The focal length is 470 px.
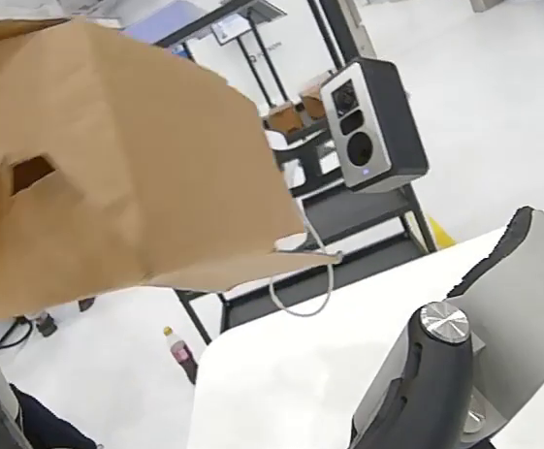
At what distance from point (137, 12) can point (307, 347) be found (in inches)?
217.97

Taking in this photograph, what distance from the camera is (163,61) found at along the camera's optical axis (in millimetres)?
160

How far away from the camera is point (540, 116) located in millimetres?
2356

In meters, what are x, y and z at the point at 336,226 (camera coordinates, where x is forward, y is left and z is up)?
(1.402, -0.166, -0.016)

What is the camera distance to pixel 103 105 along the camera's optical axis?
0.407 ft

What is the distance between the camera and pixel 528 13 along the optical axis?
383.8cm

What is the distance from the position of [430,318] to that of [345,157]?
18.3cm

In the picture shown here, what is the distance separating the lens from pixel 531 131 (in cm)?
227.4

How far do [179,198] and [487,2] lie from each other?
499.7 cm

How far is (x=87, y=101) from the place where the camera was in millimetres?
124

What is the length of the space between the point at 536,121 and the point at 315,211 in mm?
1454

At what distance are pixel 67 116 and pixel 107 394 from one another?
208.2cm

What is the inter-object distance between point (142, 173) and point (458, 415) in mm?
96

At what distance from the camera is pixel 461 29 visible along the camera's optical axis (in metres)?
4.190

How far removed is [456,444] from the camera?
0.072 m

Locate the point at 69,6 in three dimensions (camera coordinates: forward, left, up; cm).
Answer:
(537.9, 259.3, 268.2)

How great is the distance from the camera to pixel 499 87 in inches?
112.46

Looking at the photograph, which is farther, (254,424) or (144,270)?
(254,424)

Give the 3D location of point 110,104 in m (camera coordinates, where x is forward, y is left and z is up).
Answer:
(0.126, 0.047, 0.033)
